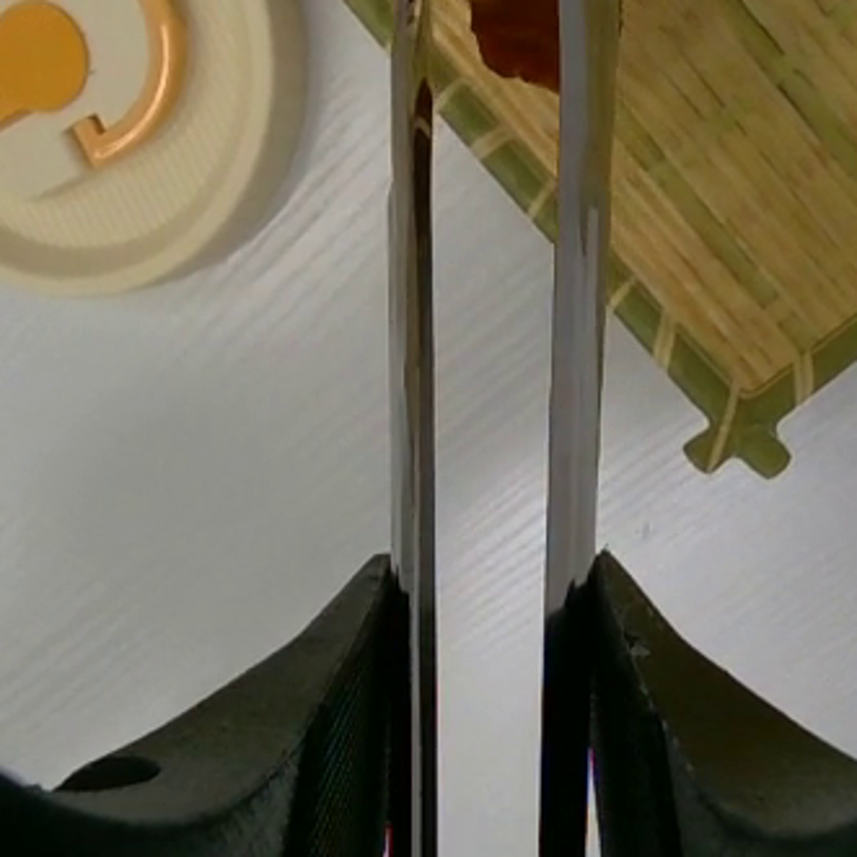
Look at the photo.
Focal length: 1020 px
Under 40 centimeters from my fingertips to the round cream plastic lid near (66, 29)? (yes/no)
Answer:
Yes
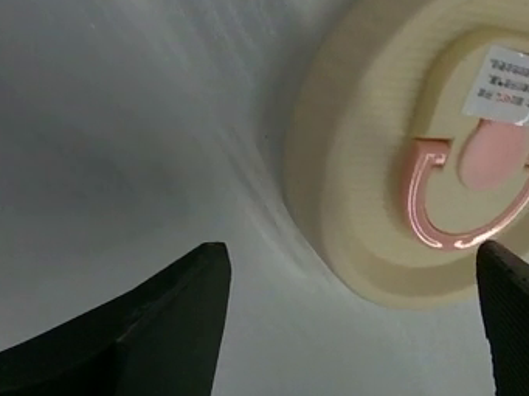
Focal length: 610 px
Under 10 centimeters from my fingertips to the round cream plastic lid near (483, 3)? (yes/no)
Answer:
Yes
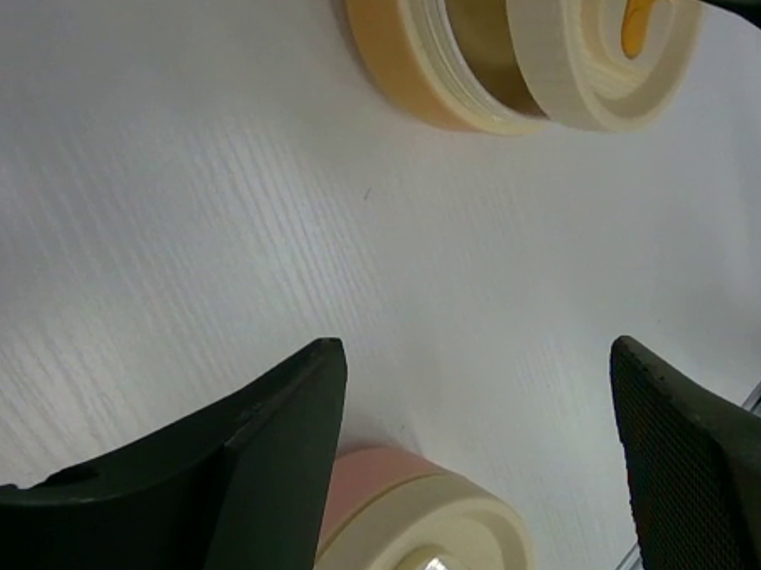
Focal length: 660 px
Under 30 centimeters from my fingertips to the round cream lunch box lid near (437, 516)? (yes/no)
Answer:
Yes
